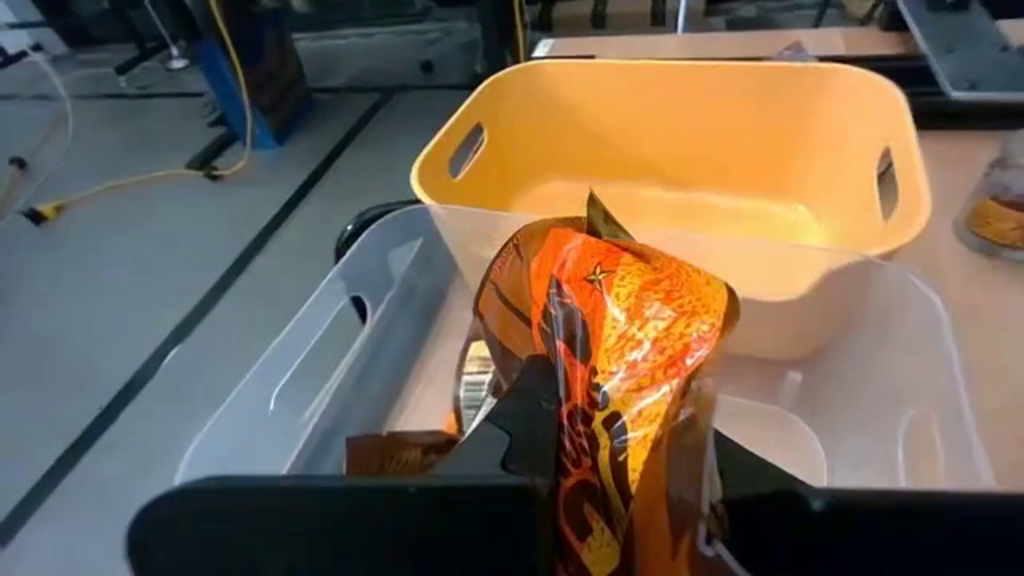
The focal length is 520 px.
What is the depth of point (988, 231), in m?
0.252
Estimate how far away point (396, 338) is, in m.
0.234
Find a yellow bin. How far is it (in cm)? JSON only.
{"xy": [672, 152], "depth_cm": 30.3}
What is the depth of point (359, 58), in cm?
309.0
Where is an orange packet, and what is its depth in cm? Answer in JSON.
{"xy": [616, 343], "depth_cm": 8.1}
